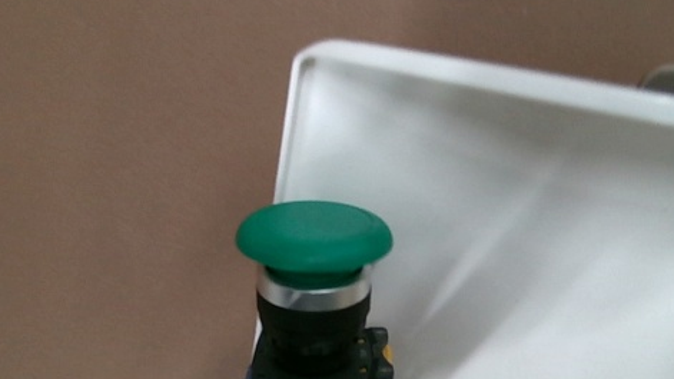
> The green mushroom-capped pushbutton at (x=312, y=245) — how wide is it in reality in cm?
Looks like 3.7 cm.
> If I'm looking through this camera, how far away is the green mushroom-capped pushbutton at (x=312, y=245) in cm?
The camera is 13.0 cm from the green mushroom-capped pushbutton at (x=312, y=245).
